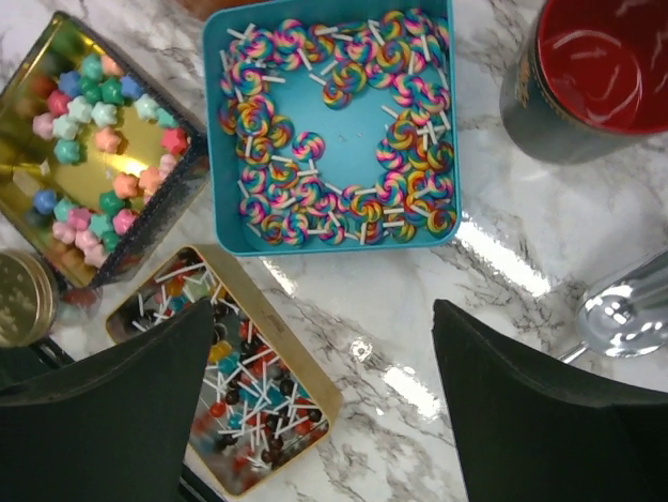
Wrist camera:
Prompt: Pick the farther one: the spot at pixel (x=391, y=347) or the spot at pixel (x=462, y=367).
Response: the spot at pixel (x=391, y=347)

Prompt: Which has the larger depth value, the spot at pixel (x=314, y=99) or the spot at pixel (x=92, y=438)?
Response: the spot at pixel (x=314, y=99)

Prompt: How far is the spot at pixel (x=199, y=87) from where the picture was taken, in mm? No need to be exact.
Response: 378 mm

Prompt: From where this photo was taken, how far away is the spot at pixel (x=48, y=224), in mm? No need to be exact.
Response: 400 mm

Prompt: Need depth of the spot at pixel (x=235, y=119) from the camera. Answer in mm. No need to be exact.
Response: 347 mm

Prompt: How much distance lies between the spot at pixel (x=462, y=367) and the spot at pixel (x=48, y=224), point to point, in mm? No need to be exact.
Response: 424 mm

